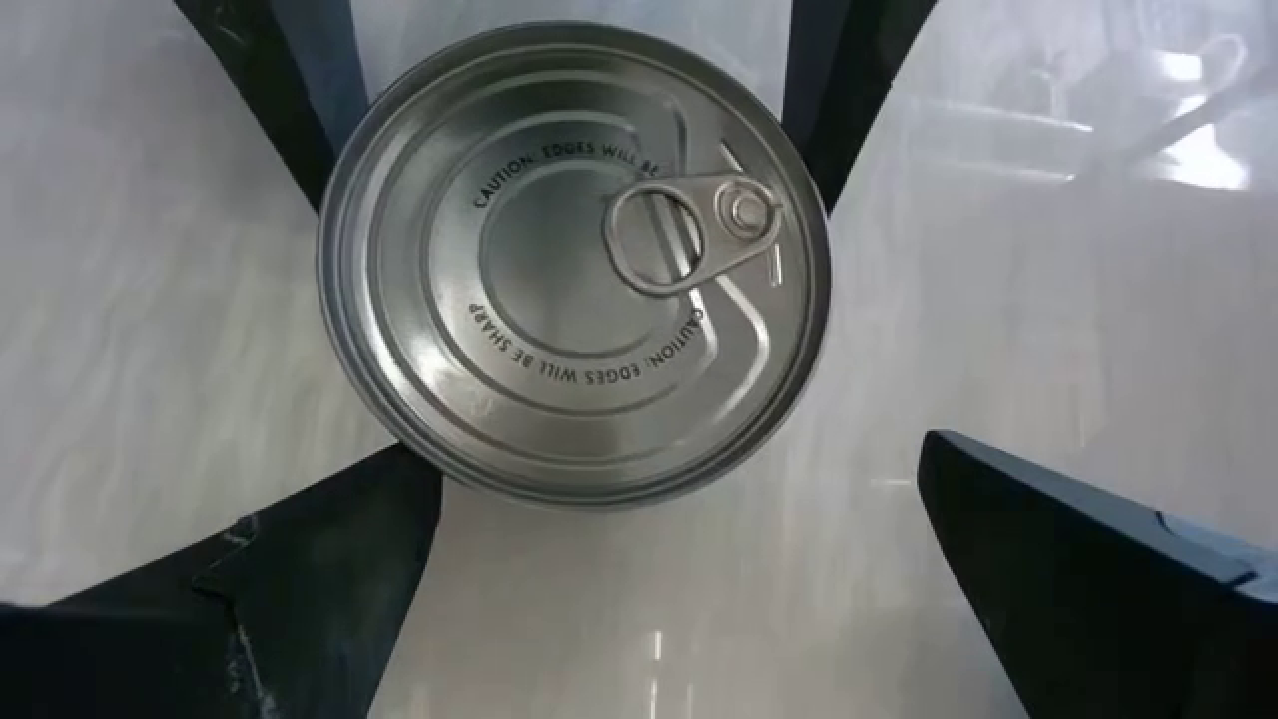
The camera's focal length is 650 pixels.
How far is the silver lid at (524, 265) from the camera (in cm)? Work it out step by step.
True size ≈ 6.9 cm
Edges: (320, 265), (827, 265)
Size in pixels = 827 − 320 = 507 px
Depth = focal length × true size / size in pixels = 650 × 6.9 / 507 = 8.8 cm
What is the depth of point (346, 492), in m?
0.08
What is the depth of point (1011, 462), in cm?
9.2
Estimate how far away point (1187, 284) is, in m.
0.18
